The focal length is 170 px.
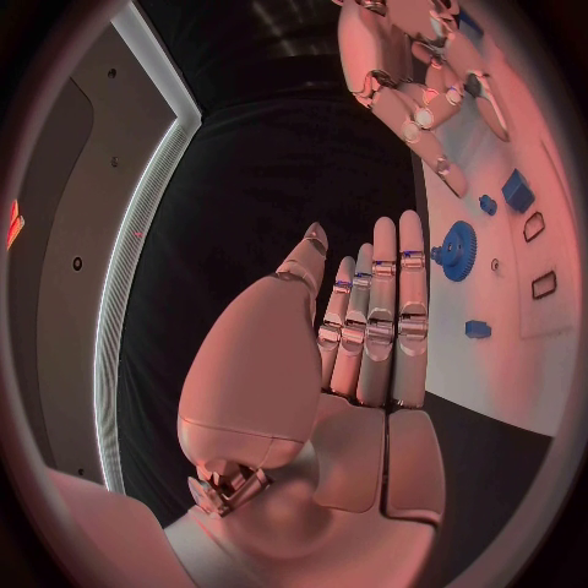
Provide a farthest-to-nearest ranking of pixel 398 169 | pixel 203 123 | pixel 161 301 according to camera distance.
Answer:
pixel 203 123 → pixel 161 301 → pixel 398 169

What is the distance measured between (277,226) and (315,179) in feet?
0.808

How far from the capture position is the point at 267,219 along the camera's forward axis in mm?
698

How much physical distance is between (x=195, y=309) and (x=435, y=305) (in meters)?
0.857

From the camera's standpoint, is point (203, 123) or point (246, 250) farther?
point (203, 123)

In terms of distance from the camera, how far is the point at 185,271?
0.764m

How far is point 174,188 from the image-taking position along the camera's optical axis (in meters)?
0.960

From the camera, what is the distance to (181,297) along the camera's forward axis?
0.740 m

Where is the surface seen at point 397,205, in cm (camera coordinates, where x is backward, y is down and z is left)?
(-57.8, -29.8, -41.6)

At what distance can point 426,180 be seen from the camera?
9.52 inches

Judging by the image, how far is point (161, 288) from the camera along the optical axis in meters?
0.794

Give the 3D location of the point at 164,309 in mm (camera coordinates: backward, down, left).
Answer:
(-759, 64, 740)

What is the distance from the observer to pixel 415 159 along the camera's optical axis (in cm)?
28.3

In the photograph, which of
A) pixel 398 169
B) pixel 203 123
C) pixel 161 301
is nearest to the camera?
pixel 398 169

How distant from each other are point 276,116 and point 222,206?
591mm

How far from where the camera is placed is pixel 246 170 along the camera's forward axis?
78.5 cm

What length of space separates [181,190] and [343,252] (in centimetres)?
113.4

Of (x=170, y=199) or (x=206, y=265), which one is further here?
(x=170, y=199)

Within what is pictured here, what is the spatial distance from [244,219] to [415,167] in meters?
0.686

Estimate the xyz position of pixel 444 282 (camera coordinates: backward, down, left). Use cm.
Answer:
(-18.0, -1.4, -20.7)

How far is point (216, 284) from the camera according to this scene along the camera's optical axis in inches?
27.61

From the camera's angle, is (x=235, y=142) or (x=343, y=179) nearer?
(x=343, y=179)

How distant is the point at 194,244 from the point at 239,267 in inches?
13.48
